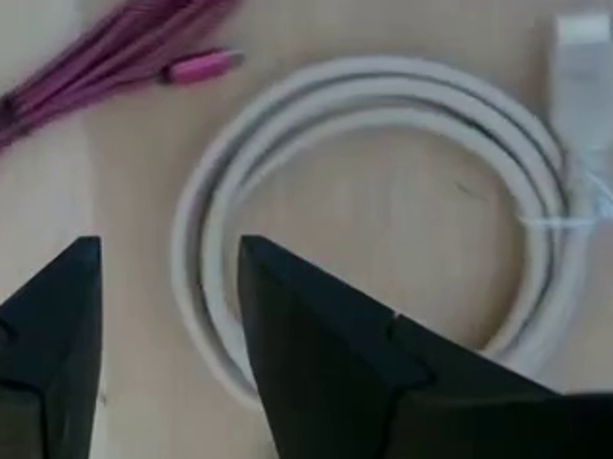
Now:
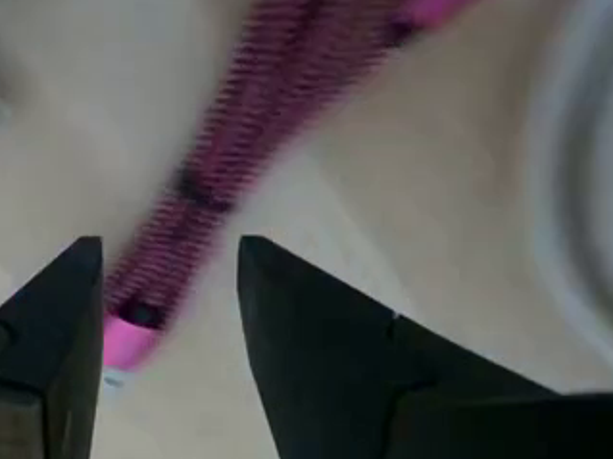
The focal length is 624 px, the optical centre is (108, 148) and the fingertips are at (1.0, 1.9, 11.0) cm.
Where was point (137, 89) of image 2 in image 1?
[8, 31]
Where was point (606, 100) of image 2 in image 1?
[227, 170]
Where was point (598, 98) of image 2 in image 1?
[225, 167]
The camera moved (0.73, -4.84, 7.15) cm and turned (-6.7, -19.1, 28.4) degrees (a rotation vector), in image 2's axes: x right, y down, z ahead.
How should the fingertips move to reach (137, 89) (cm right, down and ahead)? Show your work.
Match in image 1: (8, 31)
Lens distortion: small
Corrected for the turn = (8, 31) rotated by (6.7, 19.1, -28.4) degrees = (147, -30)
Parallax in y = -30 - 89 = -119 px
Pixels from centre = -30 - 148 = -178 px
Depth = (focal length · move down - pixels from centre · move ahead) / parallax = (624 · (-4.84) - (-178) · 7.15) / (-119) = (-3020.16 - (-1272.7)) / (-119) = -1747.46 / (-119) = 14.7 cm
Right of the camera = (x - centre x) · depth / focal length = (137 - 108) · 14.7 / 624 = 0.7 cm
Down from the camera = (y - centre y) · depth / focal length = (89 - 148) · 14.7 / 624 = -1.4 cm
Offset = (right, down, depth) - fingertips = (0.7, -1.4, 14.7) - (1.0, 1.9, 11.0) = (-0.3, -3.3, 3.7) cm
Would closing now pinch that exact spot? no
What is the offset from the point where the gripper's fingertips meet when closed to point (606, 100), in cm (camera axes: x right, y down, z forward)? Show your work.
Match in image 1: (227, 170)
Lens distortion: small
Corrected for the turn = (227, 170) rotated by (6.7, 19.1, -28.4) degrees = (436, -26)
Parallax in x = 436 - 606 = -170 px
Pixels from centre = 436 - 108 = 328 px
Depth = (focal length · move right - pixels from centre · move ahead) / parallax = (624 · 0.73 - 328 · 7.15) / (-170) = (455.52 - 2345.2) / (-170) = -1889.68 / (-170) = 11.1 cm
Right of the camera = (x - centre x) · depth / focal length = (606 - 108) · 11.1 / 624 = 8.9 cm
Down from the camera = (y - centre y) · depth / focal length = (100 - 148) · 11.1 / 624 = -0.9 cm
Offset = (right, down, depth) - fingertips = (8.9, -0.9, 11.1) - (1.0, 1.9, 11.0) = (7.9, -2.8, 0.1) cm
Would closing now pinch that exact spot? no
